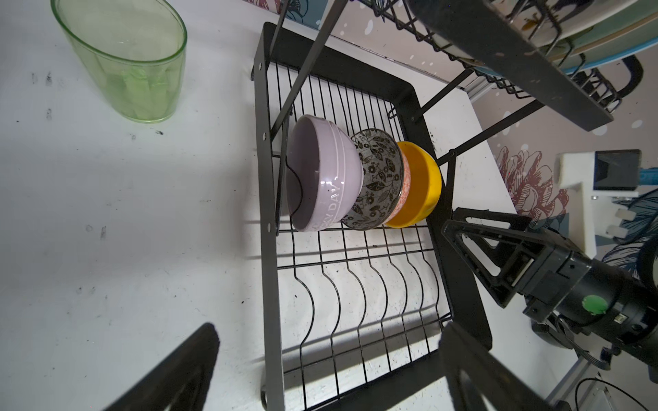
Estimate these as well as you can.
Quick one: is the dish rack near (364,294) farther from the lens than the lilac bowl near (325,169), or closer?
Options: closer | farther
farther

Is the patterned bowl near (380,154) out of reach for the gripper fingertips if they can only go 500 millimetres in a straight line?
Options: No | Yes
No

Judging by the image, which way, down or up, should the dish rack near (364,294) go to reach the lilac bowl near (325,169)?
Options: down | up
up

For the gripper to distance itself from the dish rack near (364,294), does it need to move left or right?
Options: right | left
left

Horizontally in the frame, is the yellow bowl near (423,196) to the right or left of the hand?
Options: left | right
right

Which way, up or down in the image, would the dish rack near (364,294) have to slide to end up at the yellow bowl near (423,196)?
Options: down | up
up

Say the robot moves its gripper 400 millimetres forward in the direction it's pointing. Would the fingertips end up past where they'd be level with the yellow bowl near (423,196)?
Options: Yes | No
Yes

